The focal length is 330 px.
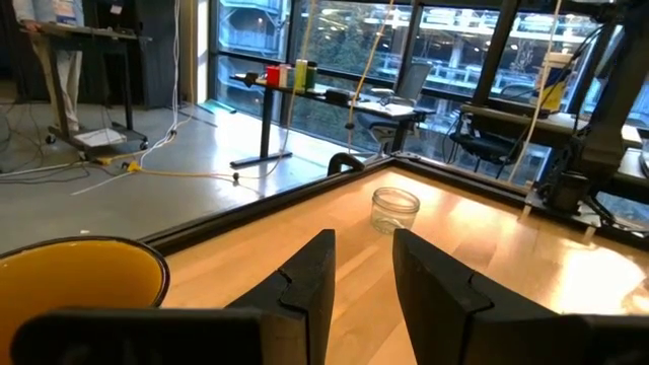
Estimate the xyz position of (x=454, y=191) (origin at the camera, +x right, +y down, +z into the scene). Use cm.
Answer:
(28.4, 1.2, 73.2)

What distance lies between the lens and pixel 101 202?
2039mm

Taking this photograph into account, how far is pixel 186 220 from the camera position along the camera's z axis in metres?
2.006

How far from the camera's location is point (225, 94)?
462.6 cm

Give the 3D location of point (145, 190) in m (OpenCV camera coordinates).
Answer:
(-1.275, 0.031, 2.285)

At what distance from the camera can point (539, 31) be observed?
2.697m

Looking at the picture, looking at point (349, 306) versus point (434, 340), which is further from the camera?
point (349, 306)

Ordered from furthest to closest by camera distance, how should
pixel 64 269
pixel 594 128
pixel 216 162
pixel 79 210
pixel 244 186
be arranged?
pixel 216 162 → pixel 244 186 → pixel 79 210 → pixel 594 128 → pixel 64 269

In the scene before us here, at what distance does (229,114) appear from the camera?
14.916 feet

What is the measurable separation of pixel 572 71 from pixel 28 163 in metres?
3.290

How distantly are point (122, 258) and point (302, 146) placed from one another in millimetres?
3513

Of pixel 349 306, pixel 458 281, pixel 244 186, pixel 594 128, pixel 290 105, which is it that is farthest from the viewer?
pixel 290 105

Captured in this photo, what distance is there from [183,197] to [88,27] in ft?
5.018

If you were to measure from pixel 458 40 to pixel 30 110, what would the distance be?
4389 mm

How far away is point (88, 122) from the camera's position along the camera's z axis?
10.454ft

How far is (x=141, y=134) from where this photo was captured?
305.2 cm

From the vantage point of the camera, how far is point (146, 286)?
0.727 feet

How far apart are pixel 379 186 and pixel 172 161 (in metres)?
2.562

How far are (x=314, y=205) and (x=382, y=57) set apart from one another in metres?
3.224

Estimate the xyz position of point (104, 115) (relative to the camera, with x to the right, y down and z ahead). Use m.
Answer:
(-2.372, -0.753, 3.463)

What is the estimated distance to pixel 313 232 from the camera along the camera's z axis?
0.470m

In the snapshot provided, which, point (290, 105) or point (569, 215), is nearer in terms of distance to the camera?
point (569, 215)
